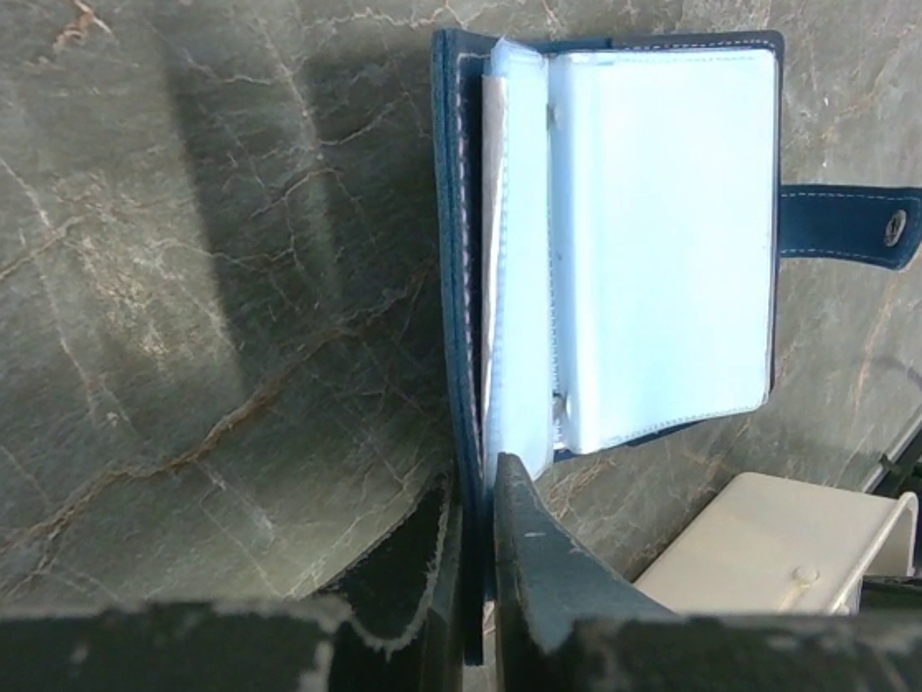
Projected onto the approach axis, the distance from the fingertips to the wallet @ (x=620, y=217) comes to 44 millimeters.
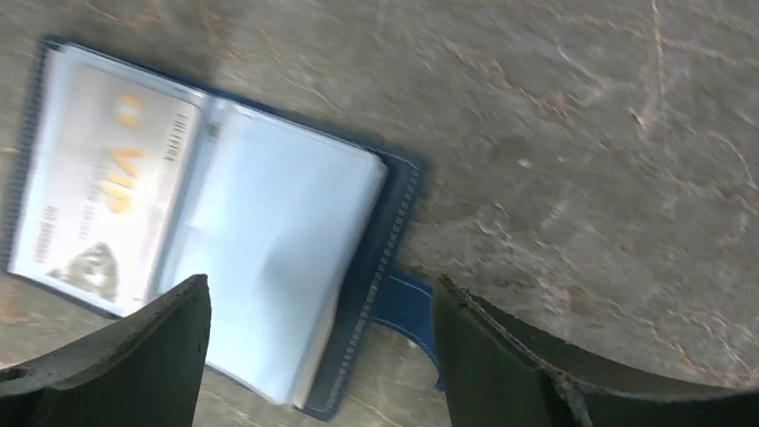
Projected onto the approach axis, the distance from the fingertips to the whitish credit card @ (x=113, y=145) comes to 61 millimeters.
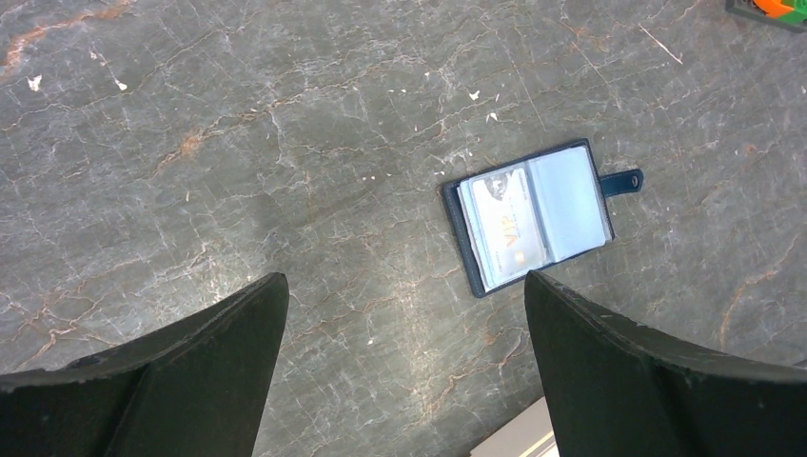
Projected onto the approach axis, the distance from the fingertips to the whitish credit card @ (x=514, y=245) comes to 138 millimeters.
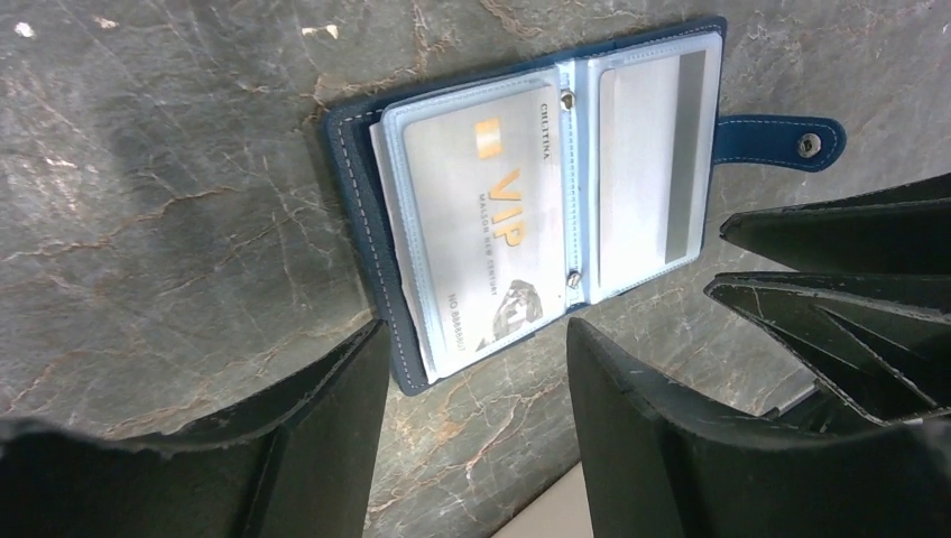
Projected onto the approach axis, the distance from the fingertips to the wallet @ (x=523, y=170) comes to 44 millimeters.
